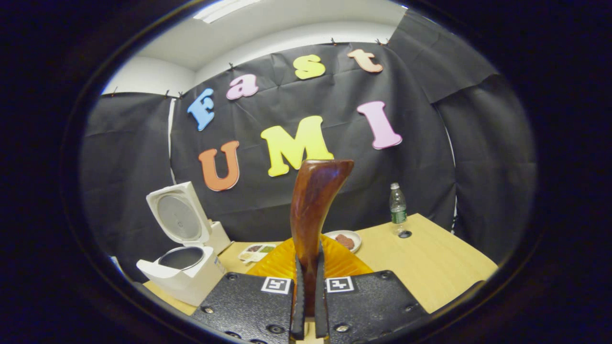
(1) camera-to-point (432,177) minus camera-to-point (227,279)? [cm] Round it. Say it as you would aloud.
Solution: sixty centimetres
(2) camera-to-point (220,204) minus camera-to-reddish-brown wooden spoon at (311,210)? [cm] Round it. Say it as you would aloud.
Solution: sixty-nine centimetres
(3) camera-to-point (356,207) minus camera-to-point (271,268)? [cm] Round it. Say it as you would aloud.
Solution: sixty-five centimetres
(4) Distance of point (227,135) from the lens? [cm] Round it. Say it as you would aloud.
Solution: eighty-one centimetres
(5) In three-dimensional space, how far apart are point (271,268) and the reddish-brown wooden spoon at (311,210)? [cm] Round it. Say it as you would aloud.
Solution: five centimetres
(6) How far off is point (375,244) from whoever took this picture? [cm] Round it. Say it as you would aloud.
Solution: forty-eight centimetres
